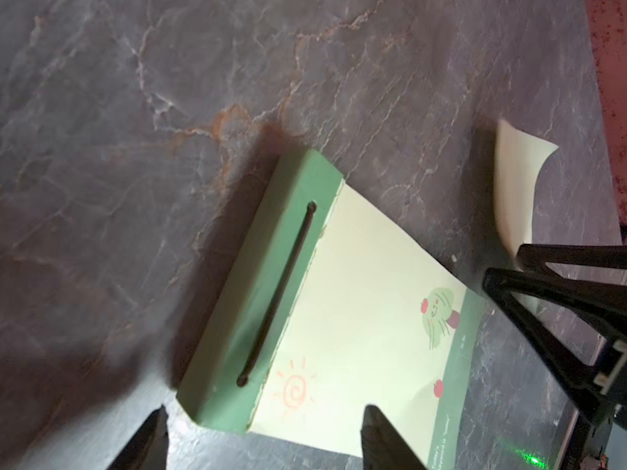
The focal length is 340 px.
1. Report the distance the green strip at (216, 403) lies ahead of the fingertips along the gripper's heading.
0.009 metres
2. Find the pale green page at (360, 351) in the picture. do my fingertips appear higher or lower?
lower
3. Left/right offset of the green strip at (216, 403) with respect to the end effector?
0.015 metres left
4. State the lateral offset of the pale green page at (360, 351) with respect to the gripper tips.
0.039 metres right
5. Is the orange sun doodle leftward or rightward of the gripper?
right
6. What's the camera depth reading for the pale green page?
0.139 metres
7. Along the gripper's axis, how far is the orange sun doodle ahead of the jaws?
0.022 metres
